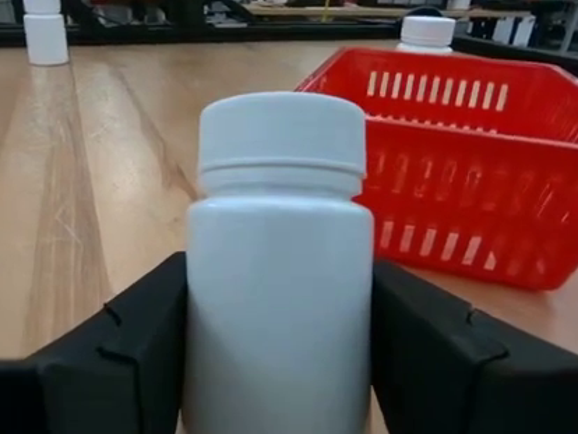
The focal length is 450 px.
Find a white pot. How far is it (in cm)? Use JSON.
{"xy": [461, 2], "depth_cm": 271.4}
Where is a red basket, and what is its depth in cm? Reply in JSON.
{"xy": [513, 166], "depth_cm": 13.4}
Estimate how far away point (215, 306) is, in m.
0.08
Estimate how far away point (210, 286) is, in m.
0.08
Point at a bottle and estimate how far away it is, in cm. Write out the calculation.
Pixel: (281, 230)
Opposite edges: (188, 265), (371, 269)
Span in pixels = √((371 − 188)² + (269 − 265)²) = 183 px
True span ≈ 3.5 cm
Distance = focal length × true span ÷ span in pixels = 450 × 3.5 ÷ 183 = 8.6 cm
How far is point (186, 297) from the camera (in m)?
0.09
